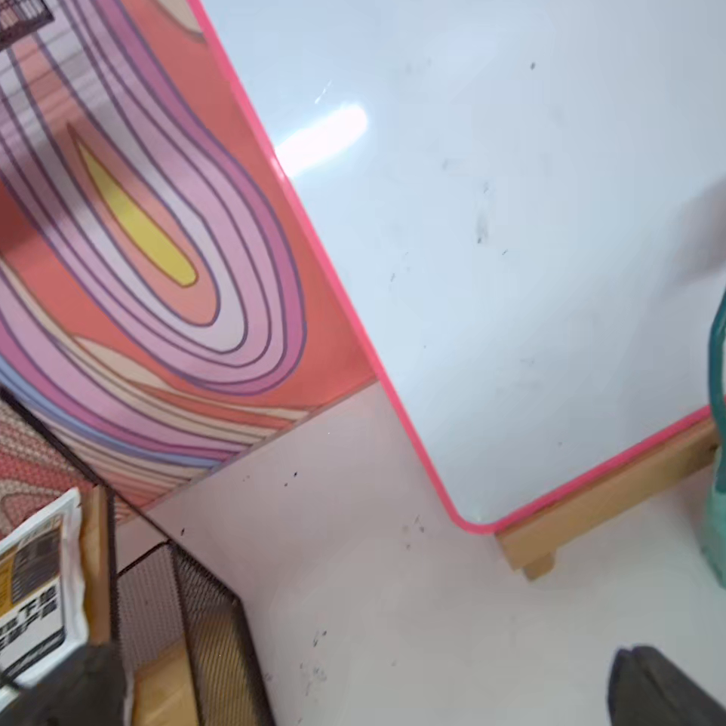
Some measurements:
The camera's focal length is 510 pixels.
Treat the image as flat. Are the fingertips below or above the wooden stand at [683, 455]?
Below.
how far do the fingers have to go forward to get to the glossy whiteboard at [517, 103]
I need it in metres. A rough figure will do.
0.26 m.
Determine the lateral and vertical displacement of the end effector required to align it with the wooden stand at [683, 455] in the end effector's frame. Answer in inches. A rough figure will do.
Right by 7 in, down by 4 in.
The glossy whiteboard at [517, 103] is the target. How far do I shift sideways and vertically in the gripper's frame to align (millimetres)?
Right by 77 mm, up by 94 mm.
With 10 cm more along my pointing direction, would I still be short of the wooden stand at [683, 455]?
Yep.
